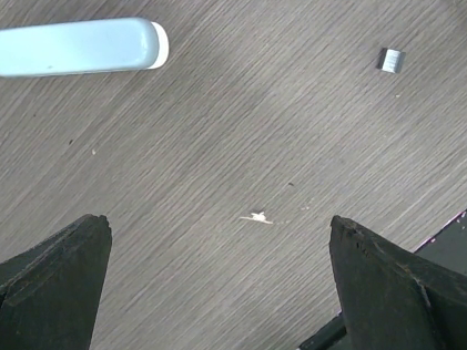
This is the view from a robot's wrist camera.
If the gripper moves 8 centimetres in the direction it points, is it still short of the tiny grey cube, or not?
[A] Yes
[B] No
[A] Yes
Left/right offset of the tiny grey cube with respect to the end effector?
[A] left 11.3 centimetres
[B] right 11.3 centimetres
[B] right 11.3 centimetres
